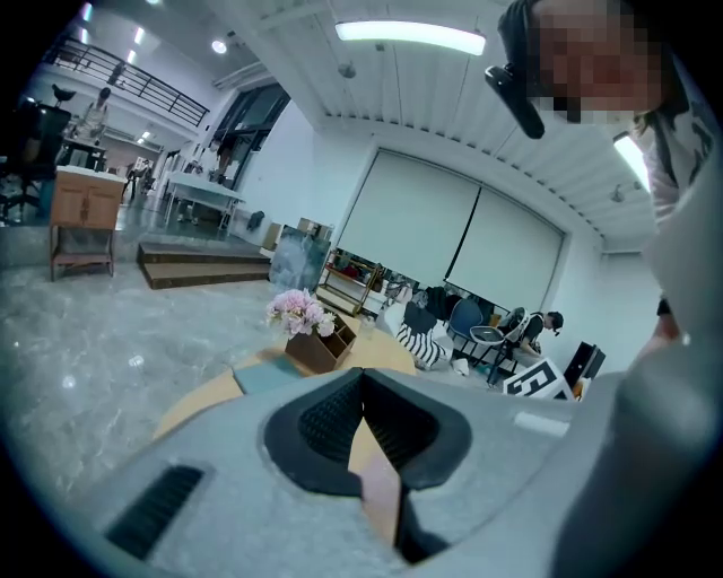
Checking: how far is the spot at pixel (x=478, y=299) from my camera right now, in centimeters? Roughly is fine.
roughly 232 cm

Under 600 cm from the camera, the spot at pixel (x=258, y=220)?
yes

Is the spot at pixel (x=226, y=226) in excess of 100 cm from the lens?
yes

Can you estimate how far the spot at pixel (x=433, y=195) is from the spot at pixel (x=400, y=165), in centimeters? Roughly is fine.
roughly 75 cm

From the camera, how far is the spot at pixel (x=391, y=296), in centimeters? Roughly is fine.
roughly 236 cm

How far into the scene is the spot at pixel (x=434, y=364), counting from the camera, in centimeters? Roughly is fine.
roughly 149 cm

